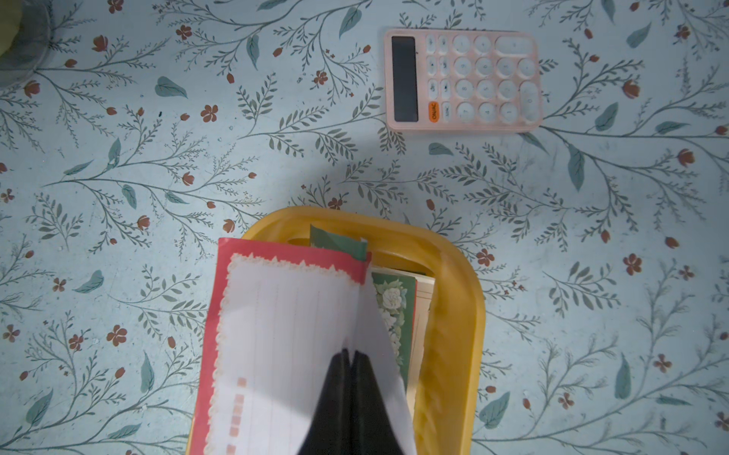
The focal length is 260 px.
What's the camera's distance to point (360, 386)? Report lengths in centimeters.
Approximately 7.6 cm.
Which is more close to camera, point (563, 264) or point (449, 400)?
It's point (449, 400).
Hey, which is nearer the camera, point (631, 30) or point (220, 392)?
Looks like point (220, 392).
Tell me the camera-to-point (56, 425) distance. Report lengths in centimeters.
I'd say 21.6 cm.
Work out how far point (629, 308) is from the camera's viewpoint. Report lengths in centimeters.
22.5 cm.
